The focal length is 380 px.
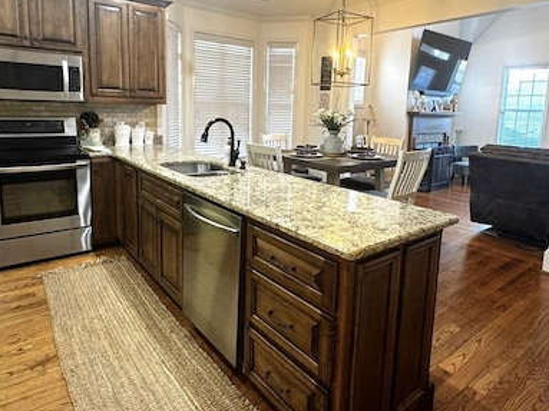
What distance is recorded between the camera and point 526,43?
6.85 meters

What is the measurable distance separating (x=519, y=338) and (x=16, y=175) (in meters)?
3.66

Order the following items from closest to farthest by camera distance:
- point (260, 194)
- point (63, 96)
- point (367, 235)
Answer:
point (367, 235)
point (260, 194)
point (63, 96)

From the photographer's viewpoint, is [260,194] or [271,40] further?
[271,40]

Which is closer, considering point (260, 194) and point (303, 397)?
point (303, 397)

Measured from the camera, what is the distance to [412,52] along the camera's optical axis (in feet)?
19.2

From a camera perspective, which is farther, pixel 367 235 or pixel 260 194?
pixel 260 194

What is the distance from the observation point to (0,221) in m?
2.93

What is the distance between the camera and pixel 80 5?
3.01m

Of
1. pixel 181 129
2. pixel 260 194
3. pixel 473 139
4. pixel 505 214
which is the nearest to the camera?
pixel 260 194

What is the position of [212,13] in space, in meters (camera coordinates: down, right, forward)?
(-2.69, -0.86, 4.90)

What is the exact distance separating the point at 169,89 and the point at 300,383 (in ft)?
12.3

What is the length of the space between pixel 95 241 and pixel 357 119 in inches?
173

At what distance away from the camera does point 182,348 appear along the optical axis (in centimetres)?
224

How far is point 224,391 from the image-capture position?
1.94m

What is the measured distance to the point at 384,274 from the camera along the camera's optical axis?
1.43 metres

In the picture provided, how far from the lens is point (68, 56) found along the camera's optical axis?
3.07 metres

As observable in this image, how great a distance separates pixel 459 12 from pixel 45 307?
4625 millimetres

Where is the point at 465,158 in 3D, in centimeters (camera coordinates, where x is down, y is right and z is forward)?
(-102, 392, 767)

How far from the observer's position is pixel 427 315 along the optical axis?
1715 mm

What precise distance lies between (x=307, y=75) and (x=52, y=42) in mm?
3542

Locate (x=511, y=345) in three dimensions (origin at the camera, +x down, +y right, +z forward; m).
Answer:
(0.80, 1.39, 2.34)

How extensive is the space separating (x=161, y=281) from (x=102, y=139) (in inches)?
75.3
